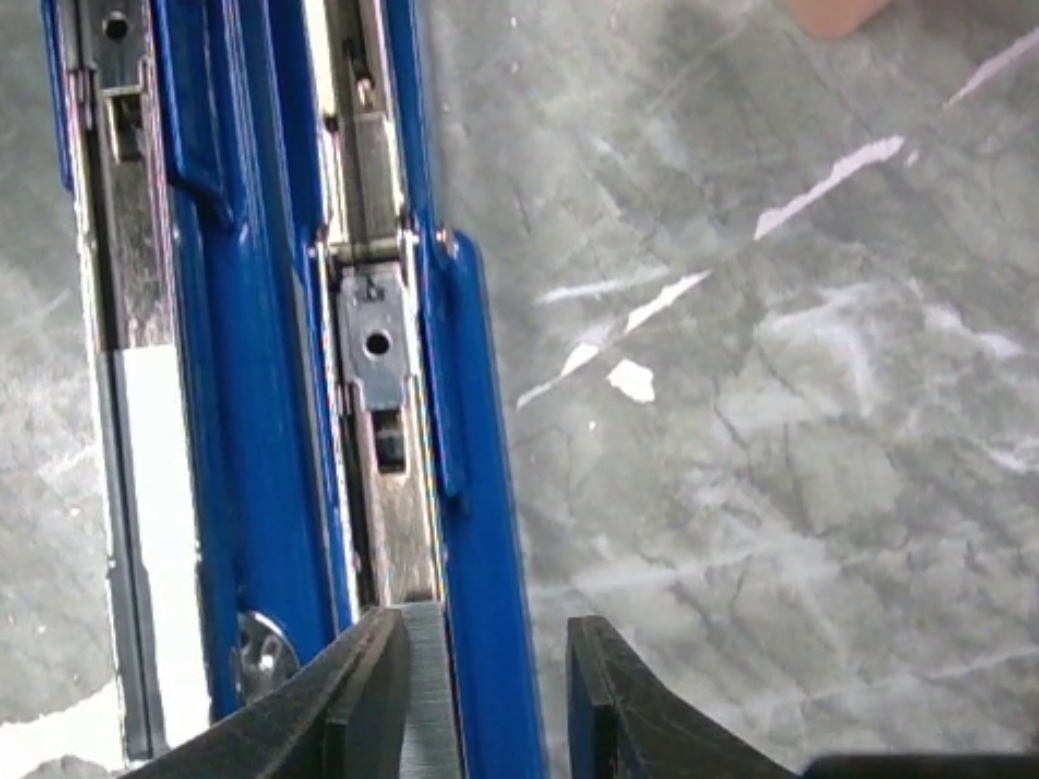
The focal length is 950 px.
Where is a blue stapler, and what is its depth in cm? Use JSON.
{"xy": [284, 293], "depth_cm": 17.4}
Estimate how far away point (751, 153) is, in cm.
17.0
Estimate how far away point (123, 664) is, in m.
0.156
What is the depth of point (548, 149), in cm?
17.2
